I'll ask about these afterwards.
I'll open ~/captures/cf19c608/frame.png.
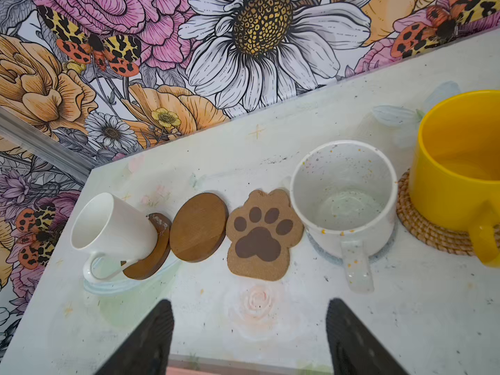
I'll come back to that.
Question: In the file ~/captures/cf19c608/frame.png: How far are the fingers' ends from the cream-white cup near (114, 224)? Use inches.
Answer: 11.4 inches

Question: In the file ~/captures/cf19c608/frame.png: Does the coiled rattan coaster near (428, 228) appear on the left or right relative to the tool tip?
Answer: right

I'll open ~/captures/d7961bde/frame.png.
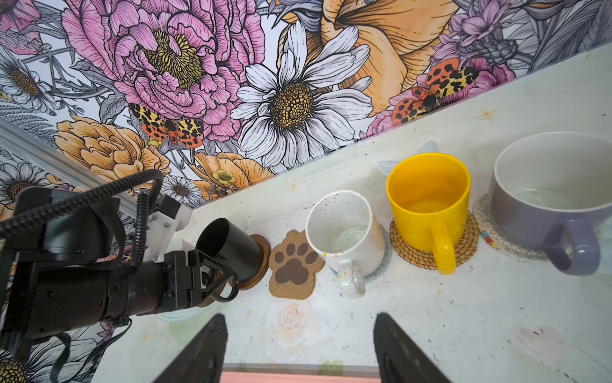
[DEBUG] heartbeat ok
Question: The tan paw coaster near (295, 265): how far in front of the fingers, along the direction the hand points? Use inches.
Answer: 9.2 inches

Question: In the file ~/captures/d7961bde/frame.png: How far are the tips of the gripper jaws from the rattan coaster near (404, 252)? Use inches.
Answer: 10.2 inches

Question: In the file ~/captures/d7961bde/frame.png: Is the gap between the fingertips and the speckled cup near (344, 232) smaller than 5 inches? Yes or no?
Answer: no

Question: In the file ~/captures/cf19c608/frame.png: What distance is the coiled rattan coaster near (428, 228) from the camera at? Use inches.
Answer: 9.6 inches

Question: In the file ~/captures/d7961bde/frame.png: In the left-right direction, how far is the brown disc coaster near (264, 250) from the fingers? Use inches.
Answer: left by 2.6 inches

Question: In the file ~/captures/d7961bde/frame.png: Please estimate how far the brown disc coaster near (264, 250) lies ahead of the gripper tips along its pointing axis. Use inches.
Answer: 11.2 inches

